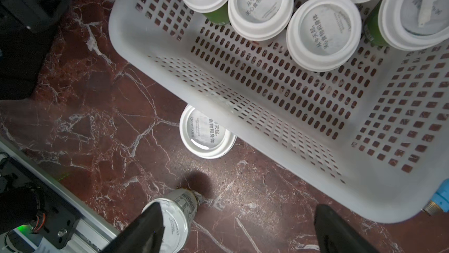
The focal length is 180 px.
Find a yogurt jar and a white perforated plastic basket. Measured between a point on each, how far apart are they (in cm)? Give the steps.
Yogurt jar: pixel (324, 29), depth: about 18.8 cm
White perforated plastic basket: pixel (375, 128), depth: about 21.4 cm
Gap in the image plane: about 12.4 cm
Depth gap = 21.4 - 18.8 = 2.6 cm
Distance = sqrt(gap in the image plane^2 + depth gap^2) = sqrt(12.4^2 + 2.6^2) = 12.7 cm
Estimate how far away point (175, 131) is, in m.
0.297
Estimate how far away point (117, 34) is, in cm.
19.4
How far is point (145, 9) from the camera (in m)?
0.212
